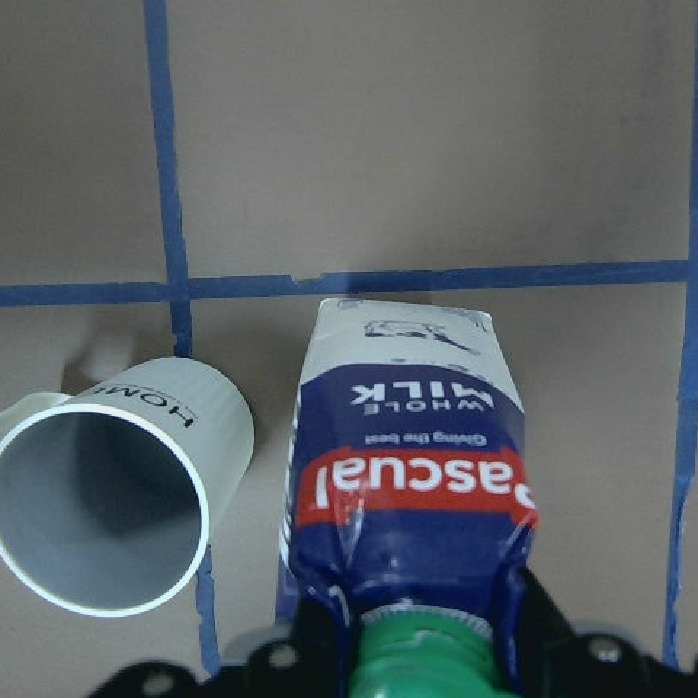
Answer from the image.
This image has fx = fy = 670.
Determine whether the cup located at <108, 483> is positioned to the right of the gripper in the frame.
no

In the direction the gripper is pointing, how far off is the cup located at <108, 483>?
15.9 centimeters or so.

